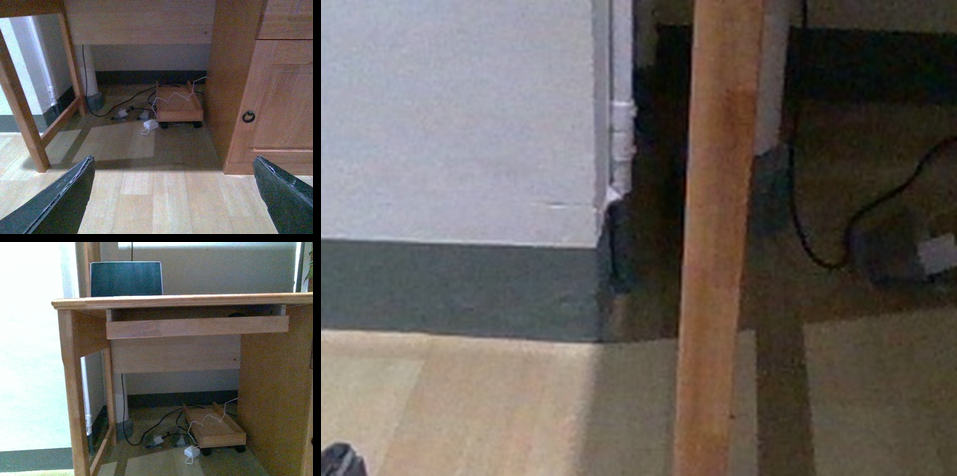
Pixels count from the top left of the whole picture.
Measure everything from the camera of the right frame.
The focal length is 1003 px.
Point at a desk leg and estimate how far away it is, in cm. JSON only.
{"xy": [715, 166], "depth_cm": 59.4}
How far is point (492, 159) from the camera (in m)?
0.90
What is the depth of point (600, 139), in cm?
90.4
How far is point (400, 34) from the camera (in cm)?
84.7
